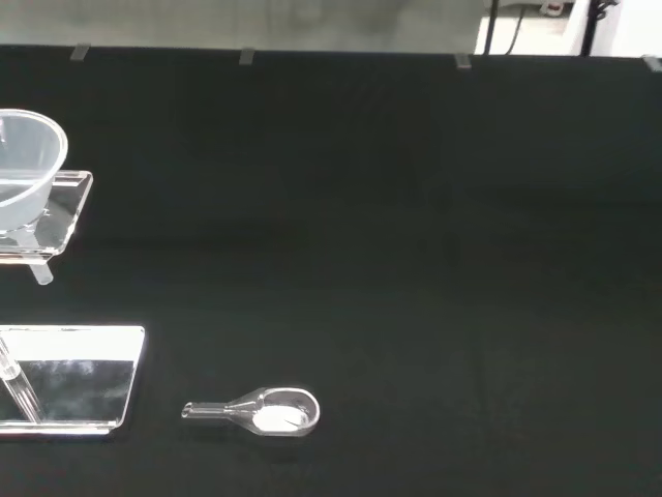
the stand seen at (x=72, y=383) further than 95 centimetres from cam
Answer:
Nope.
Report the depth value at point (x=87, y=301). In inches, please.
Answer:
22.8 inches.
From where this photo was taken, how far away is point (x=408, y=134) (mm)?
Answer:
793 millimetres.
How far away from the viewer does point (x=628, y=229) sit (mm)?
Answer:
680 millimetres.
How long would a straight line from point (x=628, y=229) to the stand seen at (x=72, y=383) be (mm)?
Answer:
565 millimetres.
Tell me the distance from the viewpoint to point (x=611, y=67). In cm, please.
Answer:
93.1 centimetres.
